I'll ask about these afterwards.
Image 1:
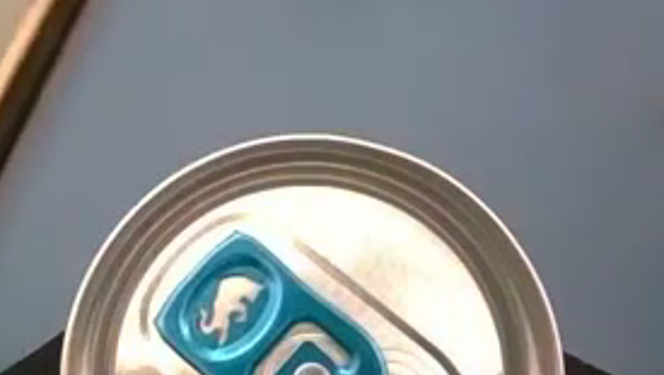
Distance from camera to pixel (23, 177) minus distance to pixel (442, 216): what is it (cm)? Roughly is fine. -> 43
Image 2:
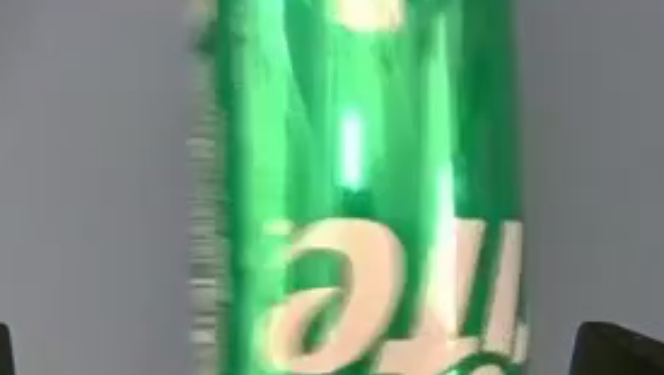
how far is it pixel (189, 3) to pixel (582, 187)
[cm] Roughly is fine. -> 12
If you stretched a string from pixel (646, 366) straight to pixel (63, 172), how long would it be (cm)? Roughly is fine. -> 16
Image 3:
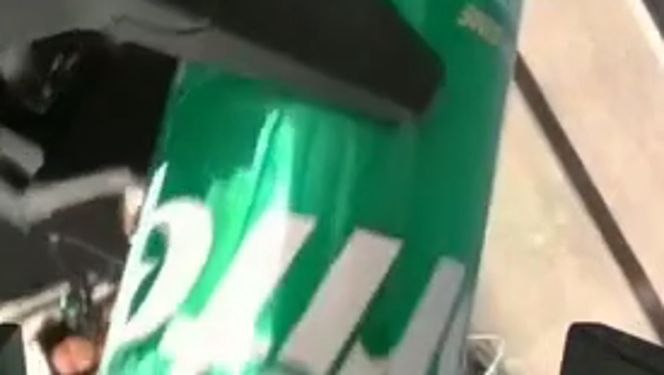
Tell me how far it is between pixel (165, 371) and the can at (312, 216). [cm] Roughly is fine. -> 3
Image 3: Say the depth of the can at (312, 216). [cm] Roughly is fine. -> 11
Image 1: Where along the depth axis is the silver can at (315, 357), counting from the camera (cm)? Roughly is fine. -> 9
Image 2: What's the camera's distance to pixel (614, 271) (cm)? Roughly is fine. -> 22
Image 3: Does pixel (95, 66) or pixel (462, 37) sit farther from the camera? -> pixel (95, 66)
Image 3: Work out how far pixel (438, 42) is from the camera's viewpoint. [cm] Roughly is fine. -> 12
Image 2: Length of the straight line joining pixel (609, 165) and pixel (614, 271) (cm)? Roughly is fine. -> 3
